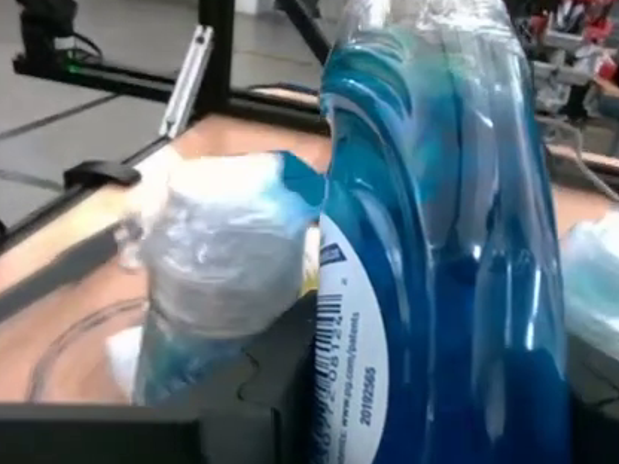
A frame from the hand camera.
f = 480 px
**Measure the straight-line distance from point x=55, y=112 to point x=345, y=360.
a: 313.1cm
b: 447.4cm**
a

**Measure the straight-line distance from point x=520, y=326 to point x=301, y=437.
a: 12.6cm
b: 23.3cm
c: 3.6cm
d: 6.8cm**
c

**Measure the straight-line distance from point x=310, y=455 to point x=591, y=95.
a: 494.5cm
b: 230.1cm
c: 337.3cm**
b

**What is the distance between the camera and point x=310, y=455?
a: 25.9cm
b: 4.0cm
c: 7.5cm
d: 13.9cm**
c

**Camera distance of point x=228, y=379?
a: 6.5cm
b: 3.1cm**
a

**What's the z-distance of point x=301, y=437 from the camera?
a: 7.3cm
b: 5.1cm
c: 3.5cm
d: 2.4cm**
a

